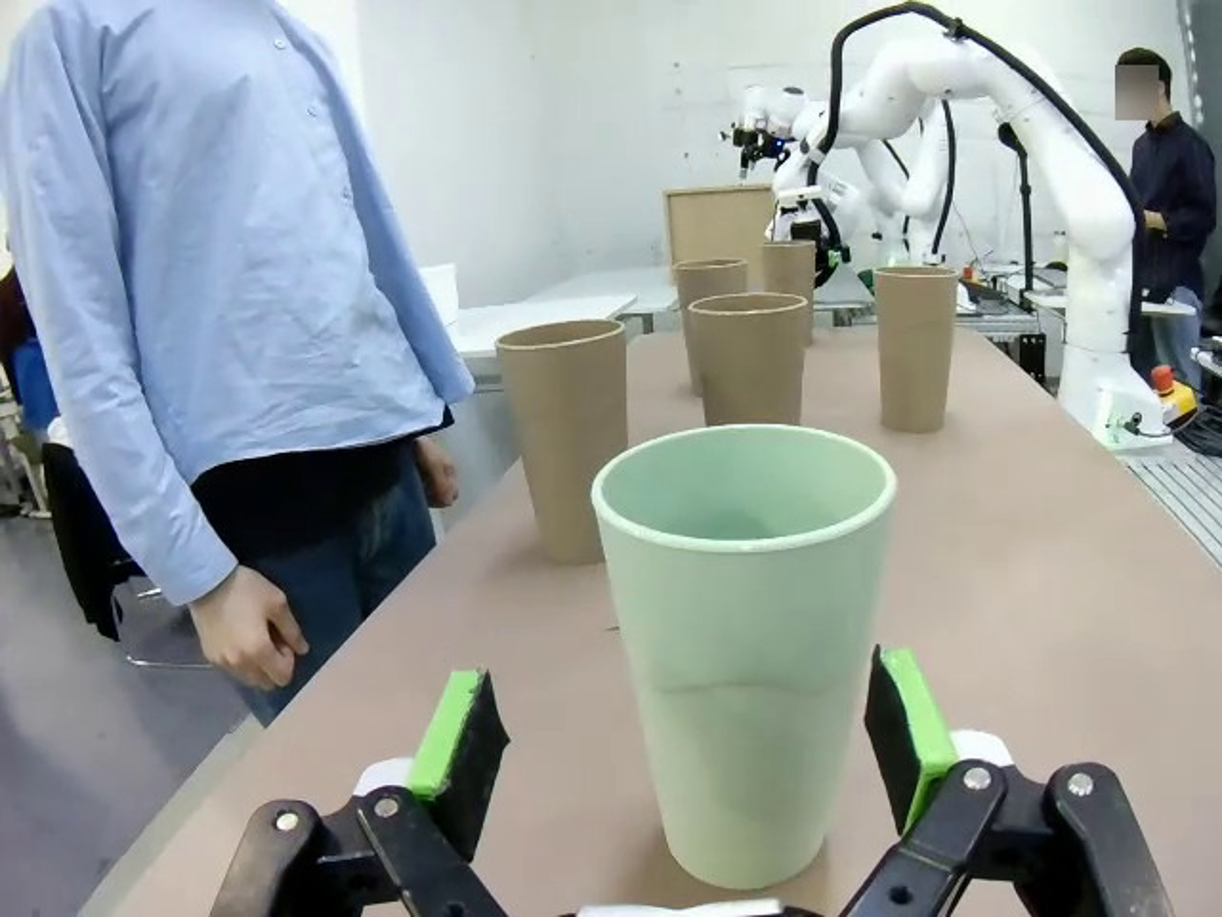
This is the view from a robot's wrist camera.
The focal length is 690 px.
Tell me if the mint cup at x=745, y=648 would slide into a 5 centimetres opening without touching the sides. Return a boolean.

false

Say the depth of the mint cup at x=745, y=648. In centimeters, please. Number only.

17.0

